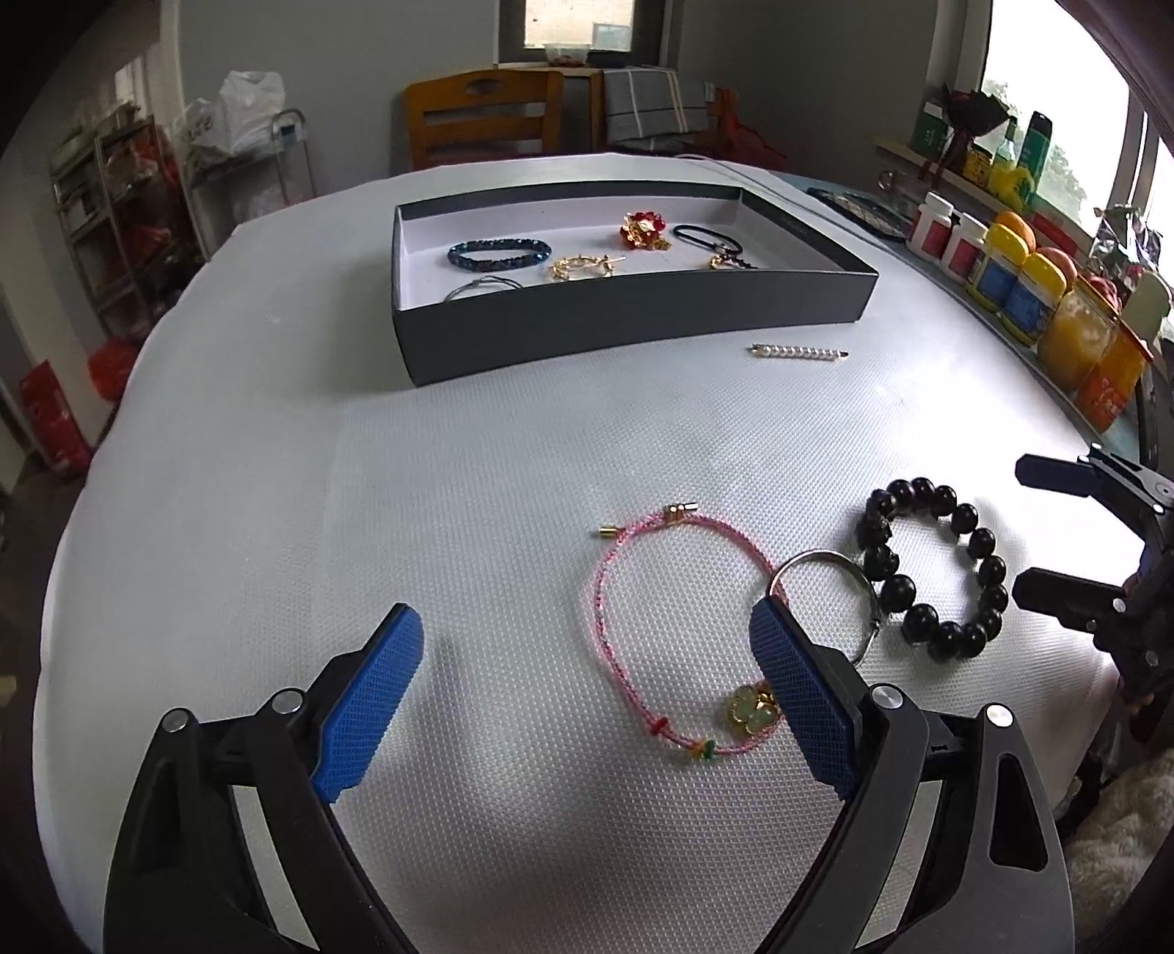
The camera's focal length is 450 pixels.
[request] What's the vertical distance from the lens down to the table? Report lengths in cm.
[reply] Roughly 13.1cm
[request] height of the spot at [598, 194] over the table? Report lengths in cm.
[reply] Roughly 2.9cm
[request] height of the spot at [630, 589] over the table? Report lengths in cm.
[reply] Roughly 0.0cm
